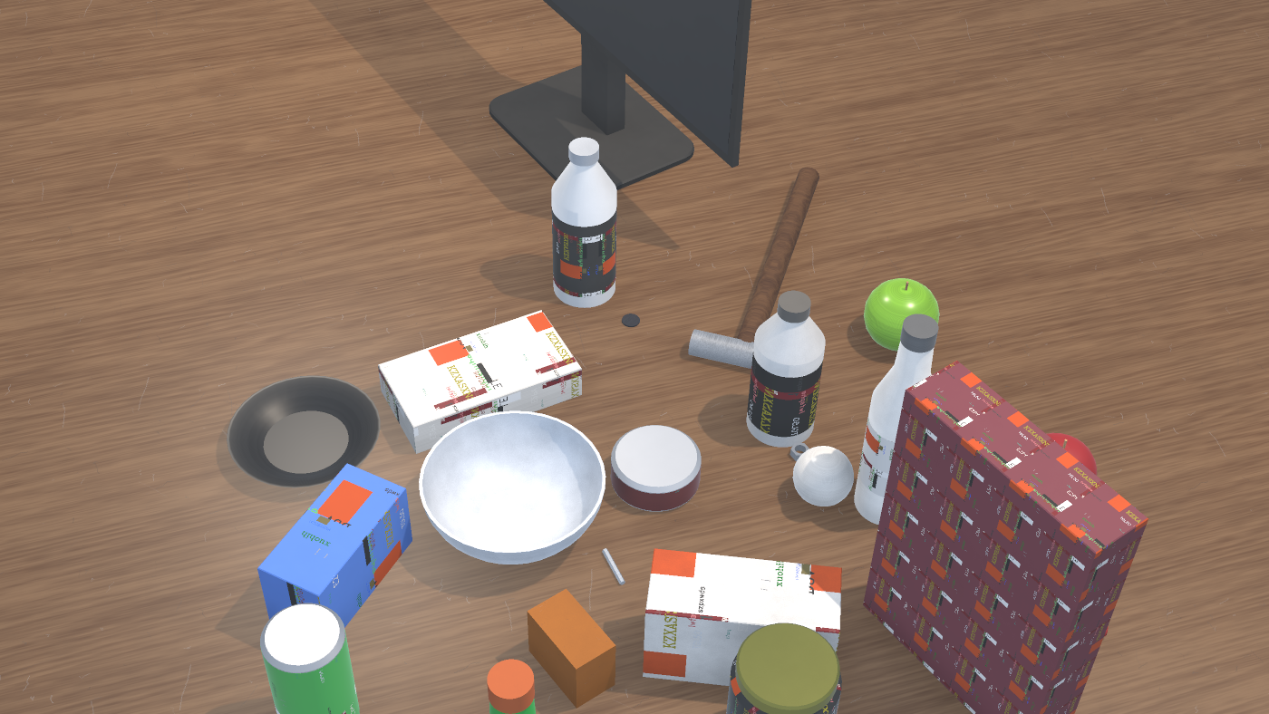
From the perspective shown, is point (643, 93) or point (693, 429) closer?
point (693, 429)

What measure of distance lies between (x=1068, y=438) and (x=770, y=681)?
1.405 feet

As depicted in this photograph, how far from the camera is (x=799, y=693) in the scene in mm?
1260

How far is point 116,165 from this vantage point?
187.9cm

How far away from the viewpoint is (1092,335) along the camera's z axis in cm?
171.1

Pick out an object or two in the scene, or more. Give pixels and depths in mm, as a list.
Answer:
- can (308, 661): 1263 mm
- box (479, 378): 1596 mm

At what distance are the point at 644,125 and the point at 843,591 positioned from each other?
69.3 cm

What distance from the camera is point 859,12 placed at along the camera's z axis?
2131 mm

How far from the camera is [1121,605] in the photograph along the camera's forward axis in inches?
57.70

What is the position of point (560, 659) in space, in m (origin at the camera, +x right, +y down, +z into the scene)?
(-0.061, 0.251, 1.360)

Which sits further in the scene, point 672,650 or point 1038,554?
point 672,650

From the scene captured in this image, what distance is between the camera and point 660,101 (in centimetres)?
175.9

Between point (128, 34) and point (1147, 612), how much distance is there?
4.603ft

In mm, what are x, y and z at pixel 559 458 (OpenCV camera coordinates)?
(-71, 96, 1545)

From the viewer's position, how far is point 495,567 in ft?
4.86

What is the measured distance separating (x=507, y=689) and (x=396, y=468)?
1.819 feet

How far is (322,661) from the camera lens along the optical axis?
4.150 feet

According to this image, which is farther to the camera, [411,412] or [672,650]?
[411,412]
